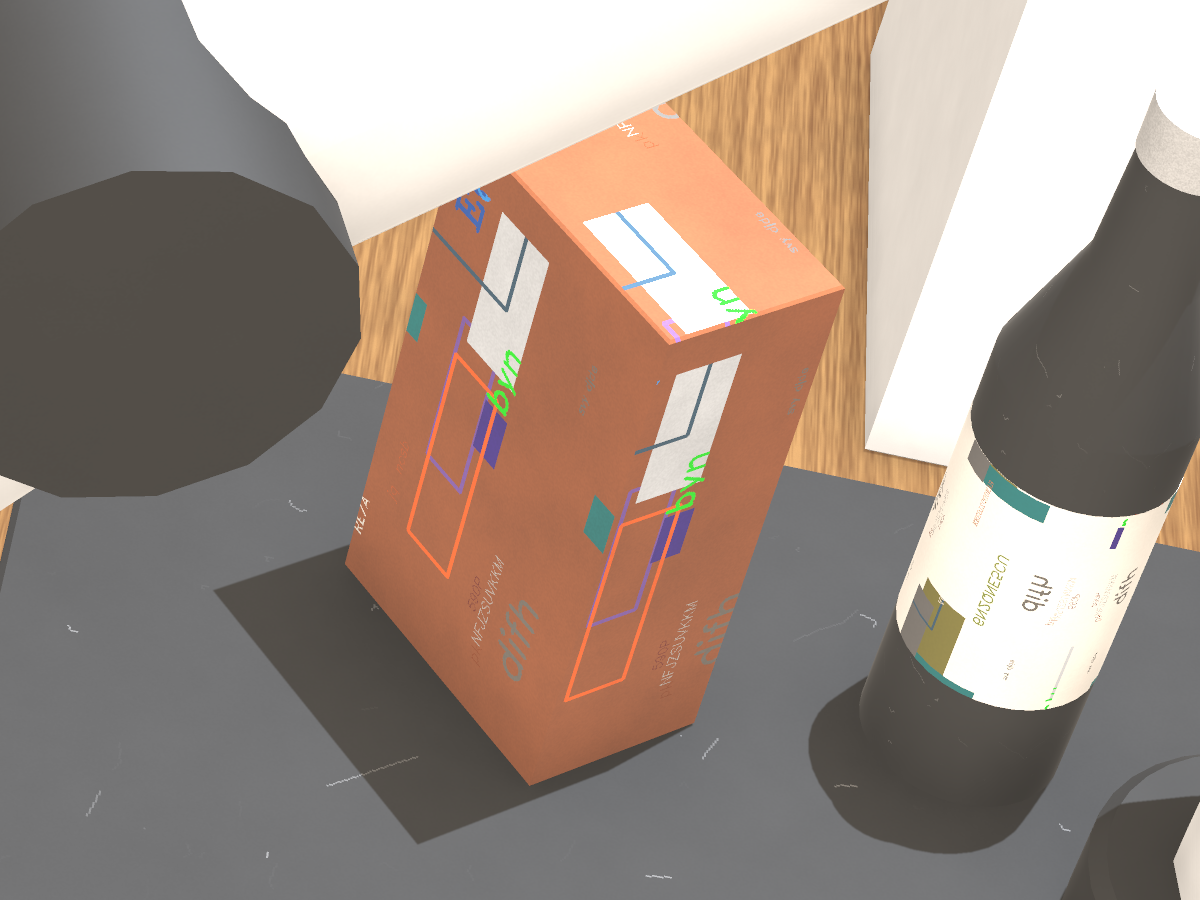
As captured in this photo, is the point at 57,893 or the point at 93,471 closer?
the point at 93,471

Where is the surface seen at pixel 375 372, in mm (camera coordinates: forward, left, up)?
(2697, 137, 47)

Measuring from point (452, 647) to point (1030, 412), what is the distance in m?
0.18

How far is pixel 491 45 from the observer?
0.83 meters

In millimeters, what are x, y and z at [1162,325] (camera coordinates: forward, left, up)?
(1144, -145, 32)

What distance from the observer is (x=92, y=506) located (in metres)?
1.26

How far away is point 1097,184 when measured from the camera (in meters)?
2.60

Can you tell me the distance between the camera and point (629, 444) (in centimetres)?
113.1

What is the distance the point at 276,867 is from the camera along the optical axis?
1.17 meters

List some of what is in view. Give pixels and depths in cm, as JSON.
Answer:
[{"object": "bottle", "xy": [1052, 493], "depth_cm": 116.9}]

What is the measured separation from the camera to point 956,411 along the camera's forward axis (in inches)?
106.99

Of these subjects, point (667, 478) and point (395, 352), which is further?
point (395, 352)

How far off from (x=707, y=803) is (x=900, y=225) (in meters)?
1.58

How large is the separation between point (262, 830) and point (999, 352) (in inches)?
9.20

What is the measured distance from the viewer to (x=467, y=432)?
3.907 feet

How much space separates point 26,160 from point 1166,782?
513 mm

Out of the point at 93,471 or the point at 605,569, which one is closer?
the point at 93,471

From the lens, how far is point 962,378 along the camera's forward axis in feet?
8.86
